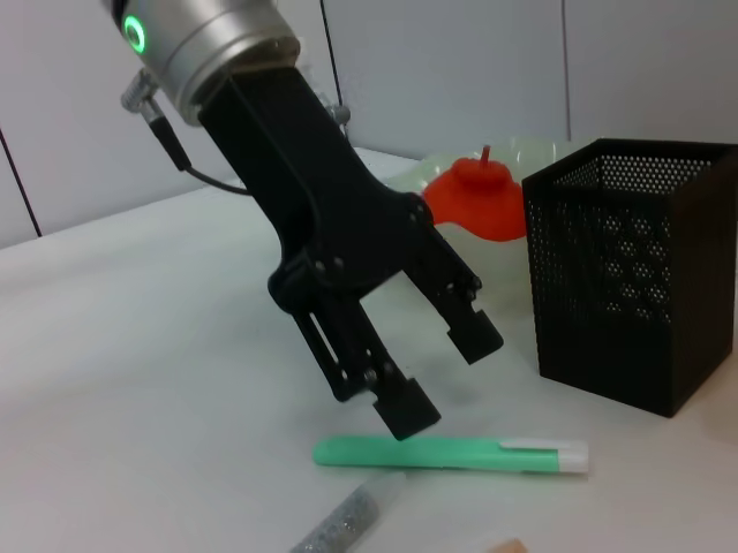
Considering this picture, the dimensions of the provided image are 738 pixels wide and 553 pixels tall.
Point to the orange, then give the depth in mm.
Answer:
(475, 196), 499 mm

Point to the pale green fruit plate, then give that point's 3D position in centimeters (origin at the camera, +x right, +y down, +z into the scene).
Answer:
(542, 153), at (14.1, -10.6, 59.4)

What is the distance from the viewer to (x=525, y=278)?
1.468 ft

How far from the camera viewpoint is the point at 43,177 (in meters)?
0.797

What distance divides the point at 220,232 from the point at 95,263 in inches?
4.79

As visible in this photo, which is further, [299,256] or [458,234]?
[458,234]

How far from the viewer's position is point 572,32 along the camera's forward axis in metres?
0.583

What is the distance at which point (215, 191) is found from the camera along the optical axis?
0.859 metres

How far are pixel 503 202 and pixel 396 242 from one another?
244 mm

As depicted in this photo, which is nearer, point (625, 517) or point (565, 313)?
point (625, 517)

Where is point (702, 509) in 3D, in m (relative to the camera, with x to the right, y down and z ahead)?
(0.125, 0.089, 0.270)

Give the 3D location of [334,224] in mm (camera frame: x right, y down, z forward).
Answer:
(-15, -20, 259)

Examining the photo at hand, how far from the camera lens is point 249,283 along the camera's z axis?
565 mm

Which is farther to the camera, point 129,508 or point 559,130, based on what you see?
point 559,130

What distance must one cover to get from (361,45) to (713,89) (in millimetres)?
468

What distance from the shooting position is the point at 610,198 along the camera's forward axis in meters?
0.298

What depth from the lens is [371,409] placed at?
37.3 cm

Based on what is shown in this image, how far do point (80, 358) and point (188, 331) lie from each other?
75 mm

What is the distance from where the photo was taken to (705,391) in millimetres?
337
